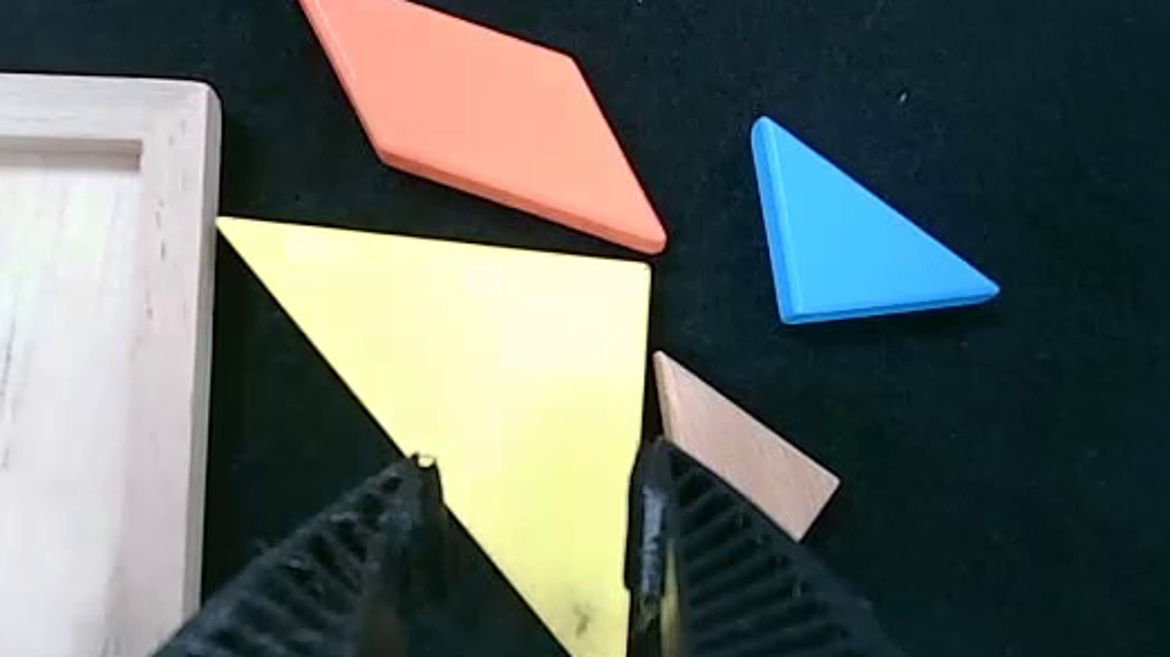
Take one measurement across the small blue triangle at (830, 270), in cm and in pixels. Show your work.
Actual size: about 2.5 cm
Endpoints: (792, 323), (881, 200)
Size in pixels = sqrt((881 - 792)^2 + (323 - 200)^2) = 152 px
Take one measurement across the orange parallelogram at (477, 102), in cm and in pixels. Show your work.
Actual size: about 2.8 cm
Endpoints: (448, 187), (503, 31)
Size in pixels = sqrt((503 - 448)^2 + (187 - 31)^2) = 165 px
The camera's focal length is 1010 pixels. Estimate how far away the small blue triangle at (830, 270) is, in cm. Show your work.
Distance from the camera = focal length * actual size / size in pixels = 1010 * 2.5 / 152 = 16.6 cm
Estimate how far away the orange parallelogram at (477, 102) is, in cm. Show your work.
Distance from the camera = focal length * actual size / size in pixels = 1010 * 2.8 / 165 = 17.1 cm
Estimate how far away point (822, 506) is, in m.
0.159
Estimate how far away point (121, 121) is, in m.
0.162
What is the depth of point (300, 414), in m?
0.163
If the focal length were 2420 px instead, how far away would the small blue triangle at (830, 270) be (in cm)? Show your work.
Distance from the camera = focal length * actual size / size in pixels = 2420 * 2.5 / 152 = 39.8 cm
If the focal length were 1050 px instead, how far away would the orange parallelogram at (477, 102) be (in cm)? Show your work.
Distance from the camera = focal length * actual size / size in pixels = 1050 * 2.8 / 165 = 17.8 cm
